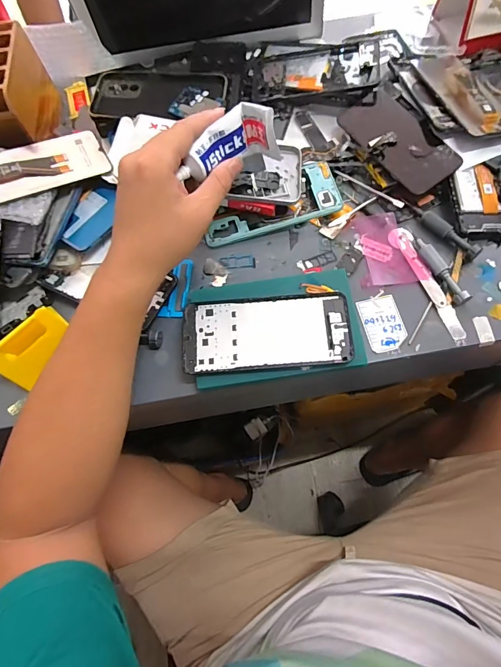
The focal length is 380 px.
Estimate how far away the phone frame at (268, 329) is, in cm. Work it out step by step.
Opposite edges: (182, 341), (350, 328)
Physical size ≈ 16.4 cm
Apparent size = √((350 − 182)² + (341 − 328)²) = 169 px
Distance from the camera = focal length × physical size / apparent size = 380 × 16.4 / 169 = 36.9 cm
